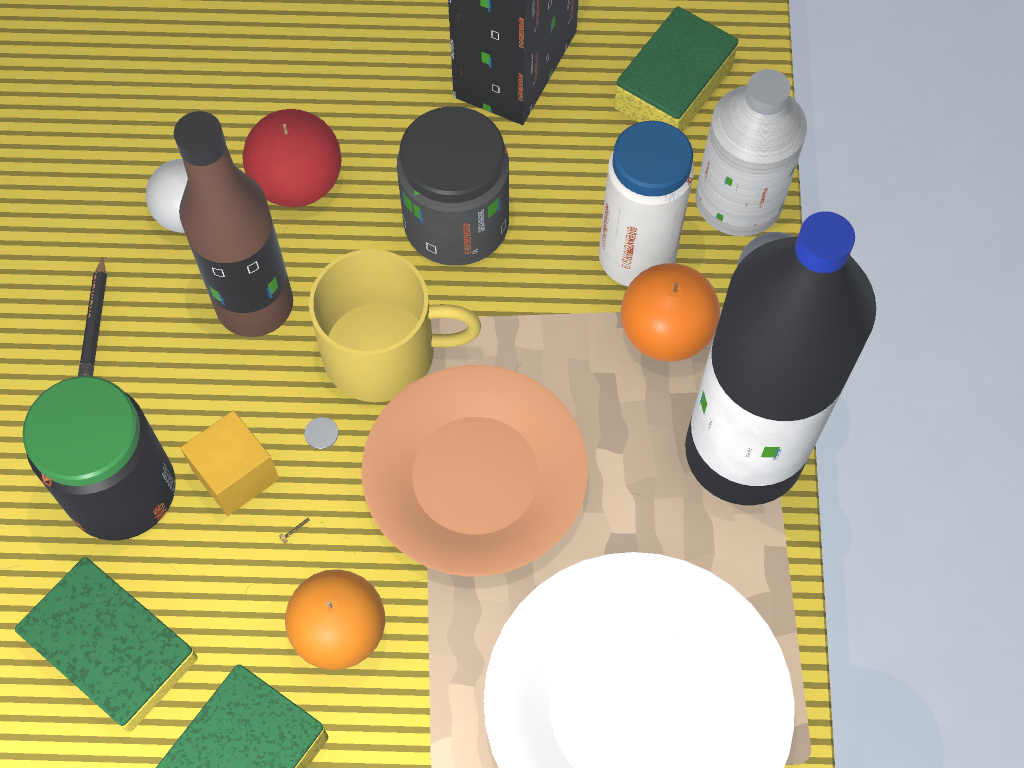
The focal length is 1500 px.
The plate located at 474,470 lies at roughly 1086 millimeters from the camera.
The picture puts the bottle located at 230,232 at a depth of 1003 millimeters.
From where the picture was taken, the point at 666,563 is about 1038 millimeters away.
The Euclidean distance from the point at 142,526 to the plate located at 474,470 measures 238 millimeters.
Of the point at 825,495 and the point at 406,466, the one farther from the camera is the point at 825,495.
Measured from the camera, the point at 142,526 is 1055 millimeters away.
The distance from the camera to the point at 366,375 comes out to 1070 millimeters.
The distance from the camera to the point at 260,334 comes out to 1134 millimeters.
